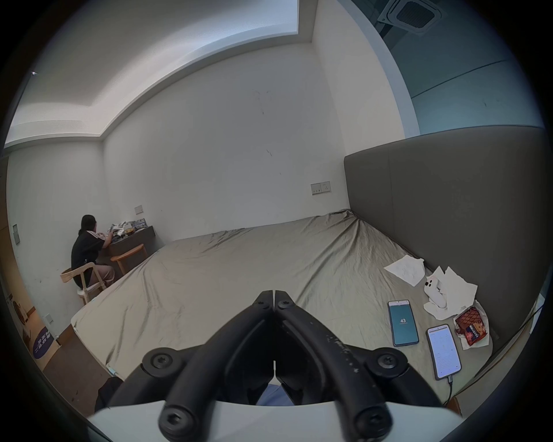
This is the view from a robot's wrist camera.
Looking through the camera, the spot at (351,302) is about 45.2 cm away.
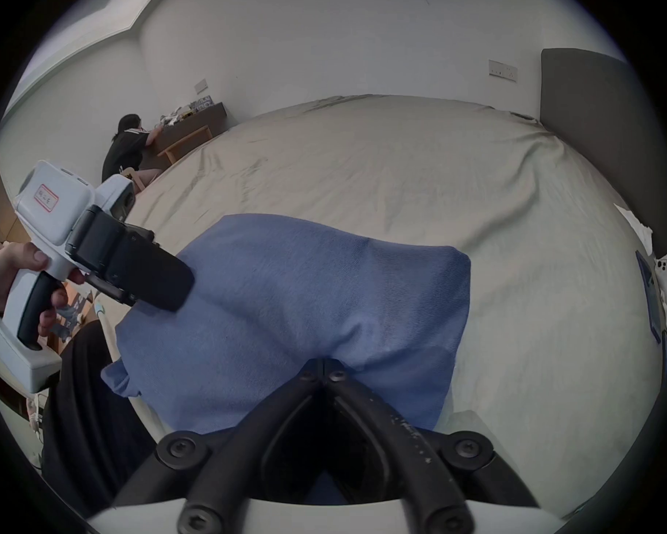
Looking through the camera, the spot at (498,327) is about 11.0 cm away.
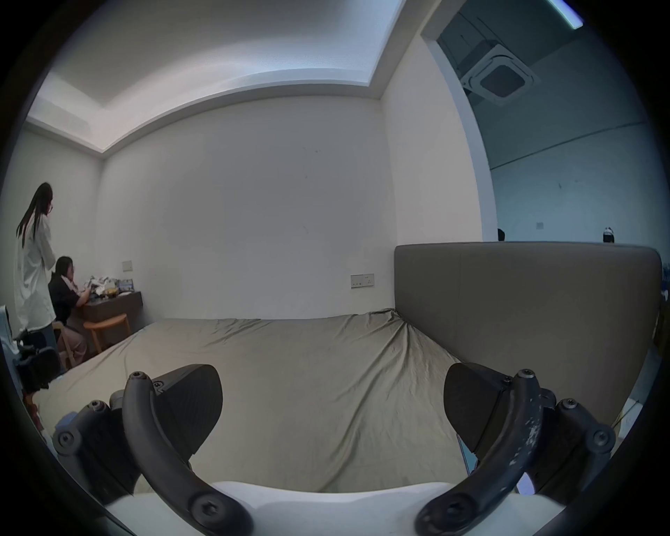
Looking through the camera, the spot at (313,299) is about 141.2 cm away.
